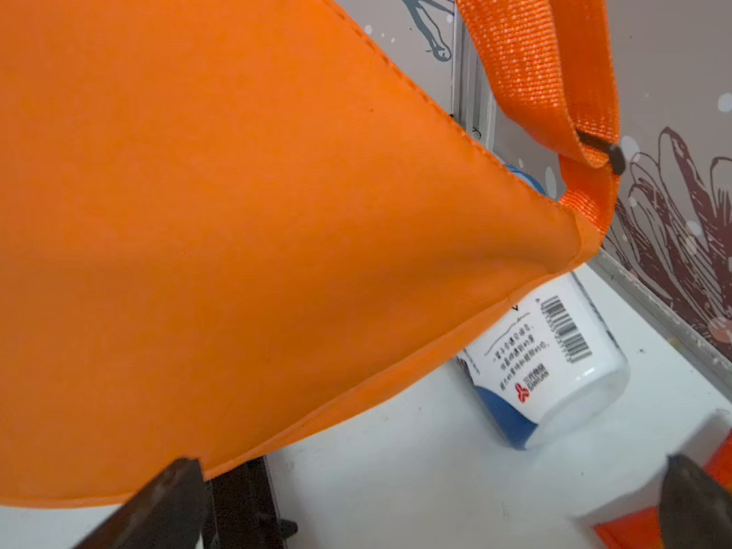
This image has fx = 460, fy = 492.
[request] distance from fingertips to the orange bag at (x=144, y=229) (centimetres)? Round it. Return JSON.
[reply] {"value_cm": 8}
